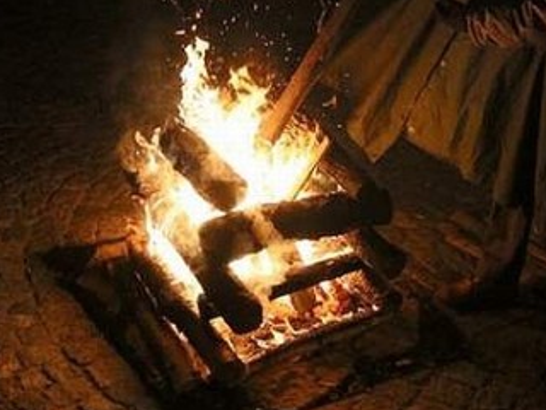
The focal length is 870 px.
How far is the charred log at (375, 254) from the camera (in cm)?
433.4
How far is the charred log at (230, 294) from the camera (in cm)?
353.3
